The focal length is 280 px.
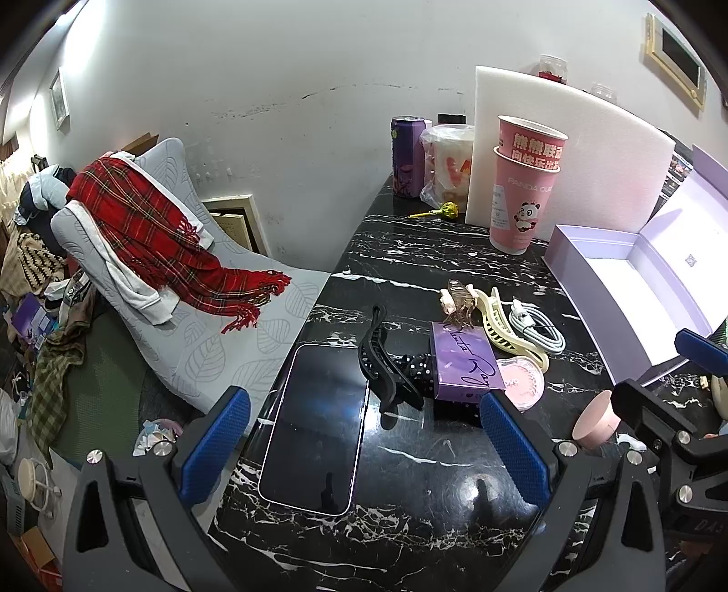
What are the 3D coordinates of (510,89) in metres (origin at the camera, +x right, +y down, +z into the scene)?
(0.188, -0.278, 0.236)

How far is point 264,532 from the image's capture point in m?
0.147

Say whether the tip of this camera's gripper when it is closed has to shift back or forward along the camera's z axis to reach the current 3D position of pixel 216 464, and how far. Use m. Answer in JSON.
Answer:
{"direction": "back", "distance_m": 0.055}

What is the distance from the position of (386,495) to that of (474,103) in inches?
25.60

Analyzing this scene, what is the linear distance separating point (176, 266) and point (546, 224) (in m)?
0.794

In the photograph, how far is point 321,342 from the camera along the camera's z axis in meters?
0.266

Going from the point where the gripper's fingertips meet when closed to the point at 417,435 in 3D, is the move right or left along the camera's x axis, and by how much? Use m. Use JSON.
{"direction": "right", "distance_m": 0.042}

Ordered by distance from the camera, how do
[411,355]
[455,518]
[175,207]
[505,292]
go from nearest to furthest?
[455,518]
[411,355]
[505,292]
[175,207]

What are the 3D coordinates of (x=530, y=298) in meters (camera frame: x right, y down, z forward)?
(0.197, -0.012, 0.286)

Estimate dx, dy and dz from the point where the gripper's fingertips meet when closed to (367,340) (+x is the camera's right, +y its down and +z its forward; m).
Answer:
(0.004, -0.009, 0.097)

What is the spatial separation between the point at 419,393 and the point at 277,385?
0.124 m

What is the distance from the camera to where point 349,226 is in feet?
2.488

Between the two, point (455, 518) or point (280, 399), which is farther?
point (280, 399)

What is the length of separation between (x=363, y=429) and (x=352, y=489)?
0.049 meters

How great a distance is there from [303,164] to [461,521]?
0.762 m

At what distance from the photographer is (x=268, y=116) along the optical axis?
1.848ft

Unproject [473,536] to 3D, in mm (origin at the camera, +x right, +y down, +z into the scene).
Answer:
(78, 161, 137)

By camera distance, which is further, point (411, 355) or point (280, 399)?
point (411, 355)

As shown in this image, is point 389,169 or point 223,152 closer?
point 389,169

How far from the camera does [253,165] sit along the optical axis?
68.4cm

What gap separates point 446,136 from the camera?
33.5cm

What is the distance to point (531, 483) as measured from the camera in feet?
0.203

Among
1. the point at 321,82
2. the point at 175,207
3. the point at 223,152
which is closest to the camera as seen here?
the point at 321,82

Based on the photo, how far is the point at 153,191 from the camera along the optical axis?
20.75 inches

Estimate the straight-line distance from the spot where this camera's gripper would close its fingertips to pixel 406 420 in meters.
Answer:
0.100

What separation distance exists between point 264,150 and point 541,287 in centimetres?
72.2

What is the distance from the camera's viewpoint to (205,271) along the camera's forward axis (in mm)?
676
